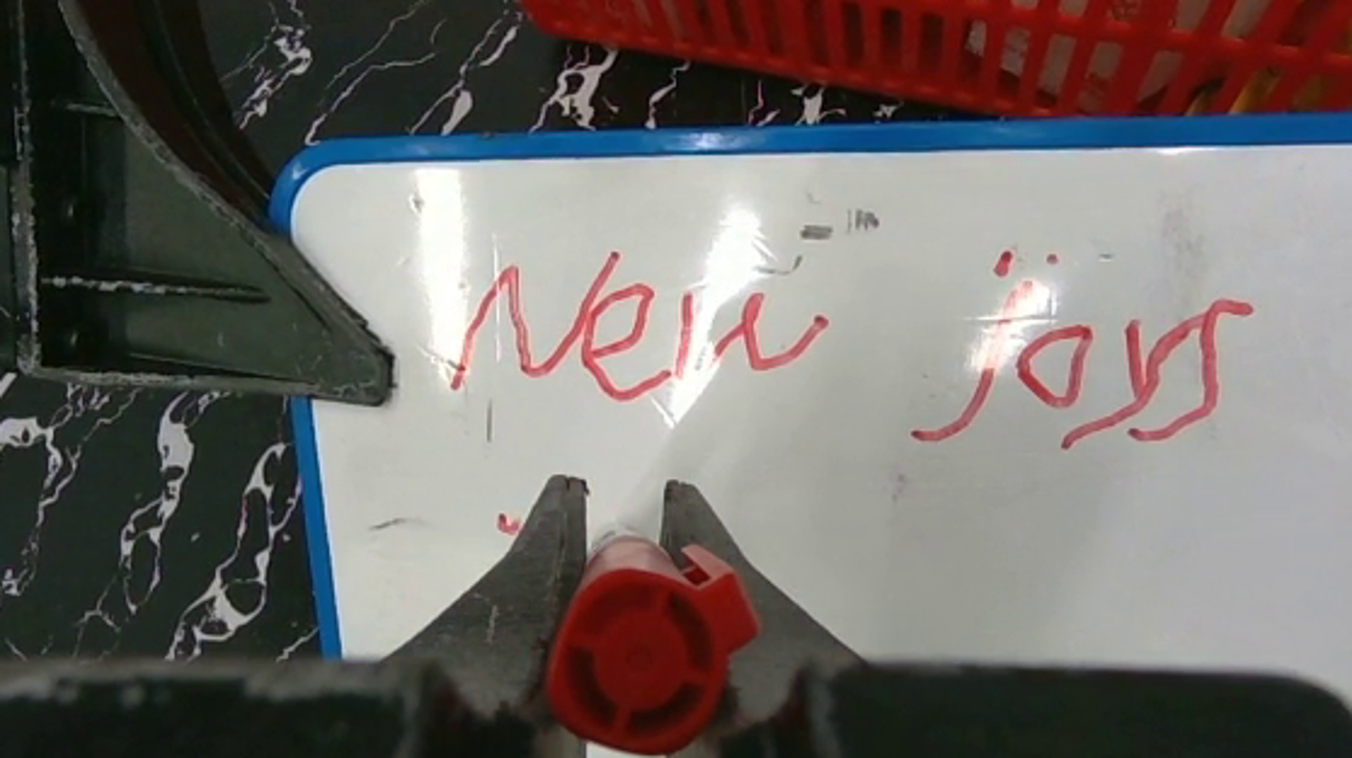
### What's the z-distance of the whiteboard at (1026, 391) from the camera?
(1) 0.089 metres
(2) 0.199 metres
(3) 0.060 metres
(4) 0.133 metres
2

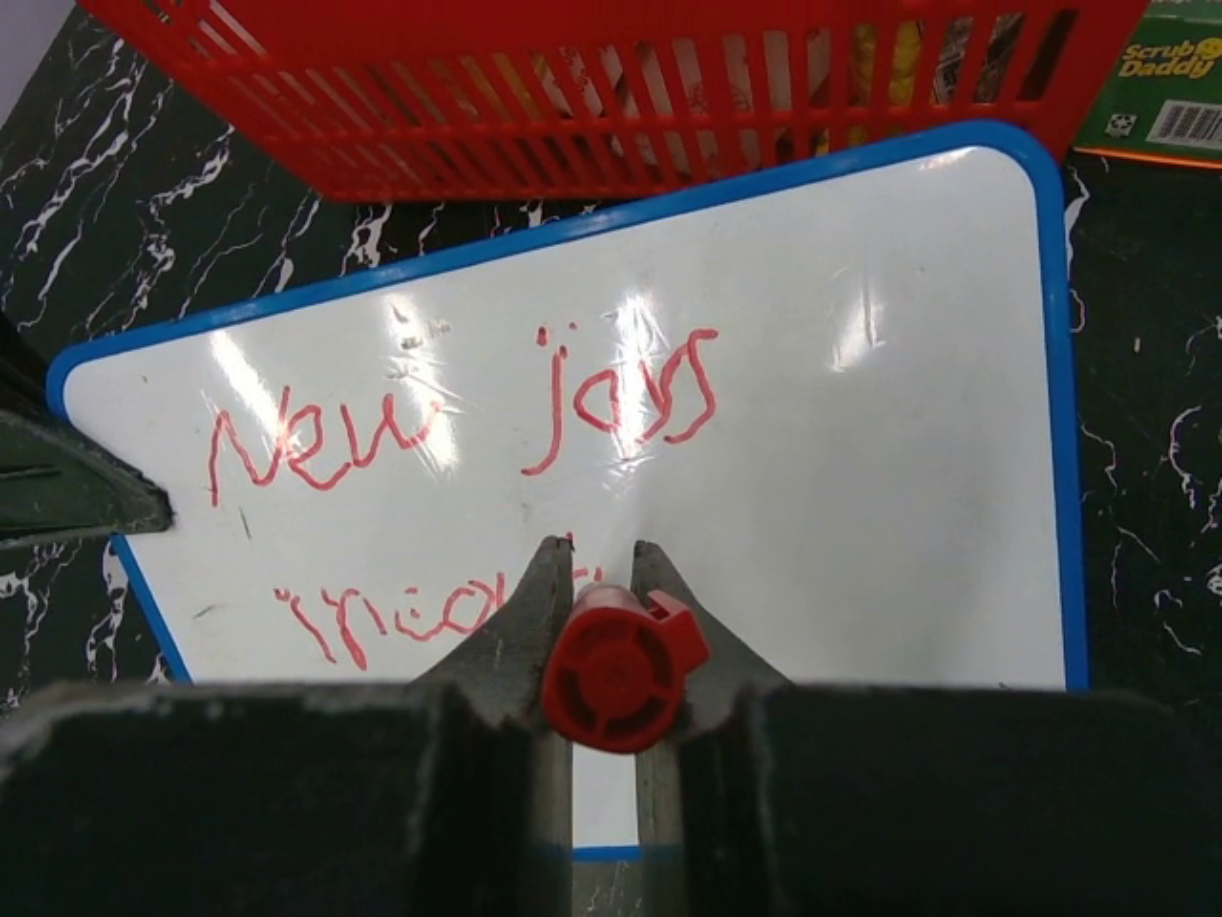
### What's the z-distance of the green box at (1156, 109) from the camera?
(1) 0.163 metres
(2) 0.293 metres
2

